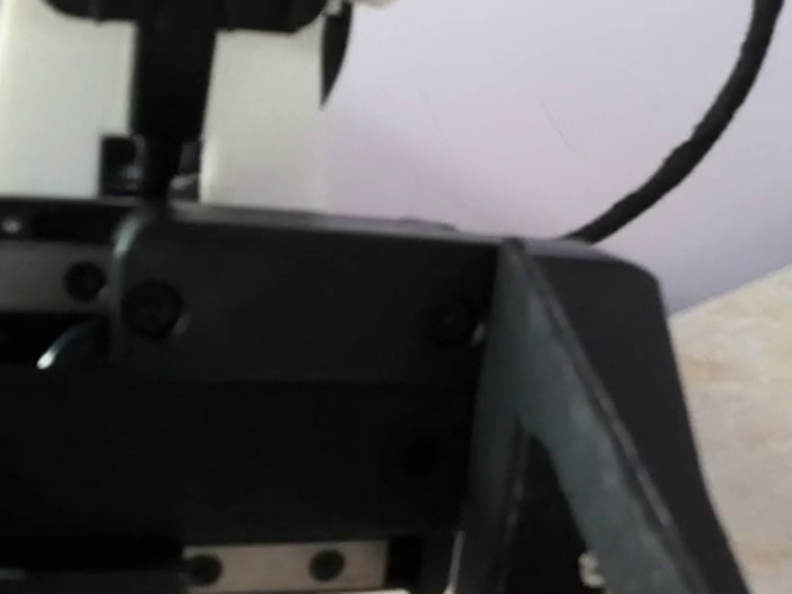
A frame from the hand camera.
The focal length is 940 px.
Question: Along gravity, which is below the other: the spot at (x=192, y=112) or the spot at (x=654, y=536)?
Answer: It's the spot at (x=654, y=536).

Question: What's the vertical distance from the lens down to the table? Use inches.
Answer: The camera is at 13.7 inches.

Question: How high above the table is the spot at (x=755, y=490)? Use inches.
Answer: It's 0.0 inches up.

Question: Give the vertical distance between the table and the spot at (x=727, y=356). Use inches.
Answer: It's 0.0 inches up.

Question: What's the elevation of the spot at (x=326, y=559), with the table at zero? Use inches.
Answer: It's 10.5 inches up.

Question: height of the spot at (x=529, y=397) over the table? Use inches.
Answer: Its height is 11.5 inches.

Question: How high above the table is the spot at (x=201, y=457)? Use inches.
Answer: It's 11.7 inches up.

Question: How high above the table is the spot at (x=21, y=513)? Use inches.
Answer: Its height is 11.9 inches.

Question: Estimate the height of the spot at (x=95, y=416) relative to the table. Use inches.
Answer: It's 12.2 inches up.

